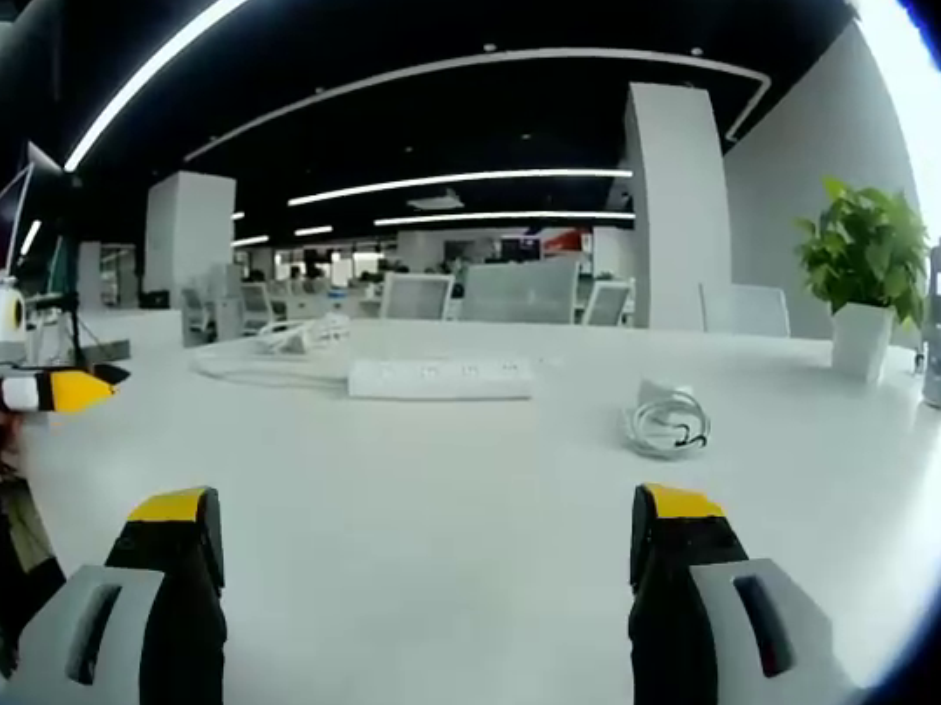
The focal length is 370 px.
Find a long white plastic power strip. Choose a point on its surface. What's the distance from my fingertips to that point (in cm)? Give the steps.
Where the fingertips would meet: pixel (456, 484), depth ≈ 12.8 cm
Long white plastic power strip: pixel (440, 377), depth ≈ 37.1 cm
Ahead = object depth - fingertip depth = 37.1 - 12.8 = 24.3 cm
Right of the fingertips ≈ 0.4 cm
Down from the fingertips ≈ -1.1 cm
Straight-line distance = √(ahead² + right² + down²) = √(24.3² + 0.4² + (-1.1)²) = 24.3 cm
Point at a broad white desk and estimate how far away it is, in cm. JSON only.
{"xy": [446, 508], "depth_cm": 18.8}
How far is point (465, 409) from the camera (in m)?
0.353
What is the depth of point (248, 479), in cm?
20.9
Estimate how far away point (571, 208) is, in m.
4.294
